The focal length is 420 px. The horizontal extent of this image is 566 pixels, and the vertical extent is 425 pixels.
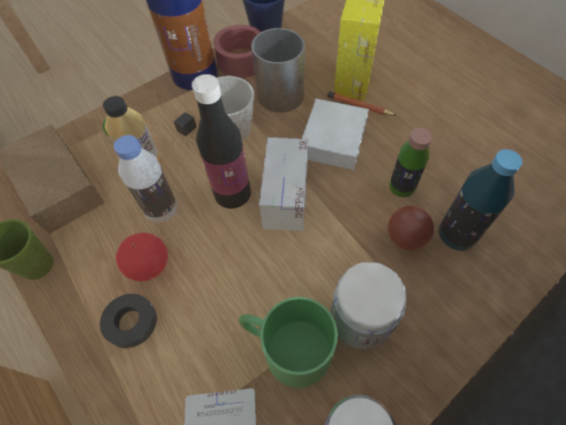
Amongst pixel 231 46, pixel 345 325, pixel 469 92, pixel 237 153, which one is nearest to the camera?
pixel 345 325

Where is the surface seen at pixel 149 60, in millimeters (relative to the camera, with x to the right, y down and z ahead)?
(-652, -746, 2124)

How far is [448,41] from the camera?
34.34 inches

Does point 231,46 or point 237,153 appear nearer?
point 237,153

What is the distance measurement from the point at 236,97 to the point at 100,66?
167.1 cm

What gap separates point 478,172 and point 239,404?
418 mm

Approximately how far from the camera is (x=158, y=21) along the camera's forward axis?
0.698m

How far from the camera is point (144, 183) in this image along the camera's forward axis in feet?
1.914

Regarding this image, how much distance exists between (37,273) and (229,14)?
6.682 ft

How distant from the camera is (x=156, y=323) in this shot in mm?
590

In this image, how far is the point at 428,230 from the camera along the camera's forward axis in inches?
23.11

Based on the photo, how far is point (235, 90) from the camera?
0.730 meters

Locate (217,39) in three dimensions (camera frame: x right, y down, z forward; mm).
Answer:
(-125, -330, 818)

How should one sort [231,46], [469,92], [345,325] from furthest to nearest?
[231,46]
[469,92]
[345,325]

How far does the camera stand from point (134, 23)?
227.5 cm

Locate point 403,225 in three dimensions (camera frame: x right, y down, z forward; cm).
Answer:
(17.0, 1.9, 58.8)

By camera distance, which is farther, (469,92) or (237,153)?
(469,92)

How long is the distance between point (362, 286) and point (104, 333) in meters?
0.340

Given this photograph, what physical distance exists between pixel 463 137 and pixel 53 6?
96.44 inches

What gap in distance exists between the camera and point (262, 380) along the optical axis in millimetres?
549

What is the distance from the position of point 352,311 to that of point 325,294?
0.117 metres

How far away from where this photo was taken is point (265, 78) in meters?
0.722
